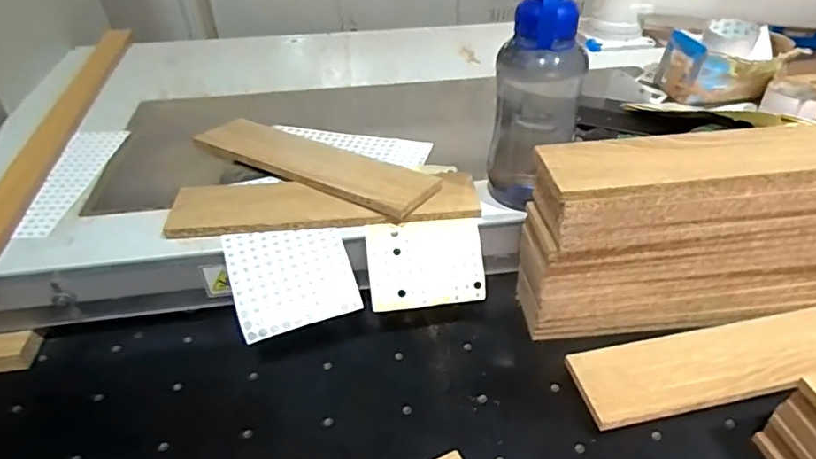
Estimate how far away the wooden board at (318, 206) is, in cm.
70.7
